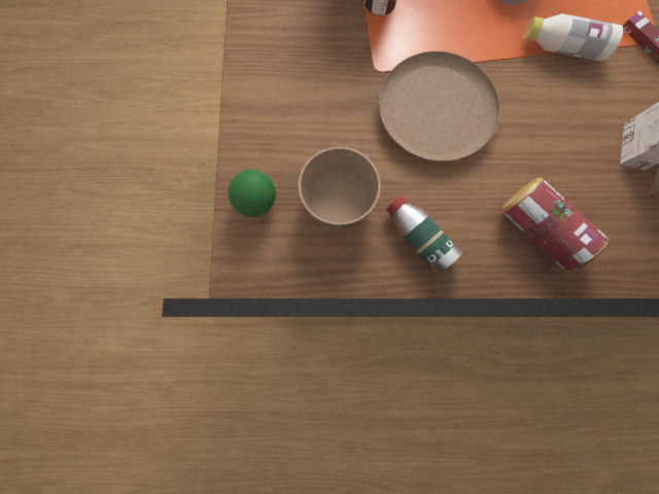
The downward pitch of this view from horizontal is 80°.
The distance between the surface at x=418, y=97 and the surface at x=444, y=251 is 25.6 cm.
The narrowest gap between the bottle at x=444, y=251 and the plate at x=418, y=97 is 6.8 cm.
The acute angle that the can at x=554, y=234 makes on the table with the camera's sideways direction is 47°.
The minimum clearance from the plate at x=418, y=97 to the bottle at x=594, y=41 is 9.2 cm.
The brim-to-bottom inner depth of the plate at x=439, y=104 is 1.5 cm.
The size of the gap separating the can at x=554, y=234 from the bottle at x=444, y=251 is 8.6 cm.
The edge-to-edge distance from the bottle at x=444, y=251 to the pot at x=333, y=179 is 2.1 cm.
